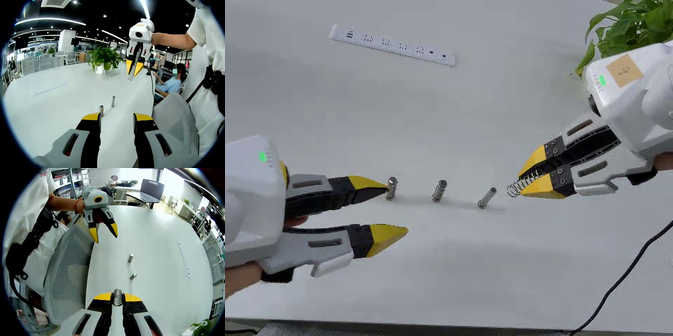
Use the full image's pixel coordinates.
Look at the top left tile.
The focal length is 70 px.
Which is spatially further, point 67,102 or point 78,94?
point 78,94

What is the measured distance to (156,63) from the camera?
443.7 centimetres

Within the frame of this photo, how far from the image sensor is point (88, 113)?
28.0 cm

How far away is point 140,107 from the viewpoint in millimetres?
376

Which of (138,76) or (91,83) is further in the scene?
(138,76)

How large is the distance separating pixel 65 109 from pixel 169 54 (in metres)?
6.728

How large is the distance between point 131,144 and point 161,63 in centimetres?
536.0

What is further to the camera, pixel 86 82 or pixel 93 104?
pixel 86 82

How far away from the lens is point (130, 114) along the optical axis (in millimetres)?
317

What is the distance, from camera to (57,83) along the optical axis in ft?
1.425

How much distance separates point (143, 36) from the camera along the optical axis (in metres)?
0.190

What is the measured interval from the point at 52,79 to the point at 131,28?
66.4 centimetres

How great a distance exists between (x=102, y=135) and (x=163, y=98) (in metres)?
0.944

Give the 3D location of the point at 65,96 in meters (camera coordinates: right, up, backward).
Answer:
(-0.277, -0.082, -0.334)

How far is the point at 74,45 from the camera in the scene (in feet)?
11.010

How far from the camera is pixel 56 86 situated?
1.319ft

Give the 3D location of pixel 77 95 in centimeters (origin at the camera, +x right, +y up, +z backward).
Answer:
(-21.6, -7.4, -37.7)
